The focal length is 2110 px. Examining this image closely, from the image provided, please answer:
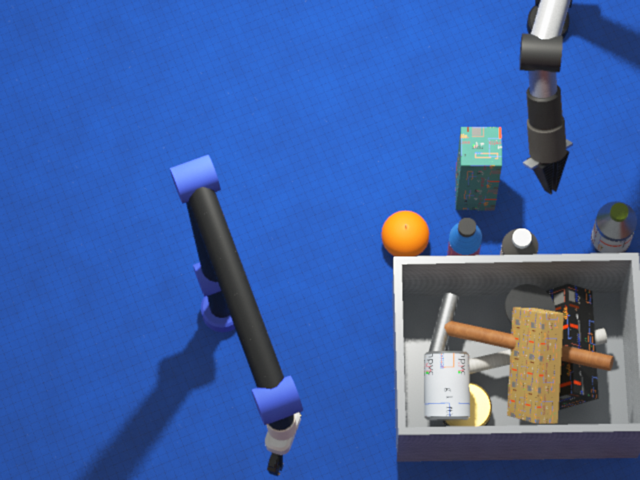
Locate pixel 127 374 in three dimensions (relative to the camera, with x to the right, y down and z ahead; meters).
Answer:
(-0.326, 0.228, 3.569)

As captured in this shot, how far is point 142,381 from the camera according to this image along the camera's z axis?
3564 millimetres

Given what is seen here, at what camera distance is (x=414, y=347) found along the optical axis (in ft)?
11.725

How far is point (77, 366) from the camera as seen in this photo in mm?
3576

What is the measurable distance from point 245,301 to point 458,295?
651mm

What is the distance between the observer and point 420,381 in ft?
11.656

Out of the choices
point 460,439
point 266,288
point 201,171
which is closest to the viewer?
point 201,171

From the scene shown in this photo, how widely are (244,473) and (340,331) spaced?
0.966 ft

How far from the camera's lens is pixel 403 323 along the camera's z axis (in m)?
3.589

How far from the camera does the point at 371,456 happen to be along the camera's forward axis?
11.522ft

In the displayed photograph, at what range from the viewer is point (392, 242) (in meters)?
3.577

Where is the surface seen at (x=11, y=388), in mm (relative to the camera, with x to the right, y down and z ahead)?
(-521, 251, 3564)

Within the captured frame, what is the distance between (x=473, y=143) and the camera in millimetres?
3485

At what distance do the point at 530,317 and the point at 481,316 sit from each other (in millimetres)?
201

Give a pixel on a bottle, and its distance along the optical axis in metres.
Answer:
(465, 239), 3.496 metres

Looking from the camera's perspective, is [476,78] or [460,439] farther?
[476,78]

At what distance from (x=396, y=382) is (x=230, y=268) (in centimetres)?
48.1
